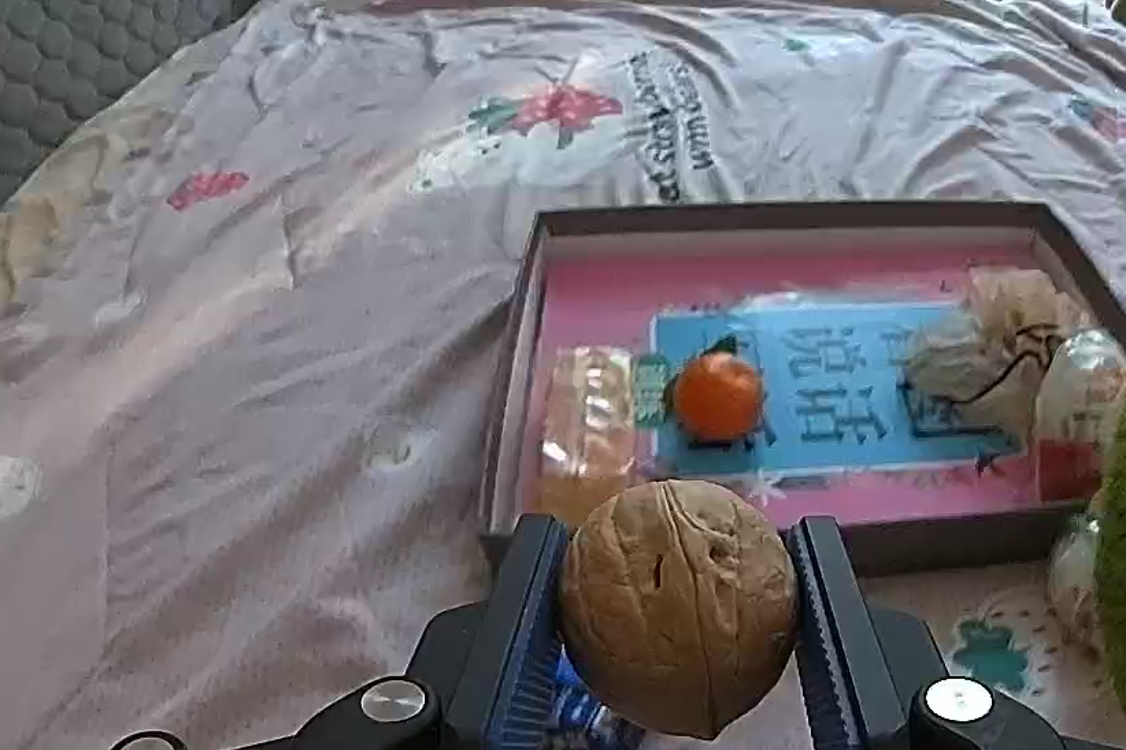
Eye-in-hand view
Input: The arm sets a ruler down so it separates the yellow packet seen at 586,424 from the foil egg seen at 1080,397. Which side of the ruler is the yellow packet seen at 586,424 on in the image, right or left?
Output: Left
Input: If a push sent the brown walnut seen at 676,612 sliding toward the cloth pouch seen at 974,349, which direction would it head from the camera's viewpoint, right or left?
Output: Right
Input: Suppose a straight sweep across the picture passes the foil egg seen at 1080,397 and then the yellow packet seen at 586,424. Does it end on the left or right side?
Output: Left
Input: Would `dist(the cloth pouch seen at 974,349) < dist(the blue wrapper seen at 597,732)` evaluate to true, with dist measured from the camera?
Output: No
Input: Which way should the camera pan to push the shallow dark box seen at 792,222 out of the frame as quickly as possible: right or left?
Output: Left
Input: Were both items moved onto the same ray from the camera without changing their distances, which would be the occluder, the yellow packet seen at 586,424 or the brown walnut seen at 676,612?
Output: The brown walnut
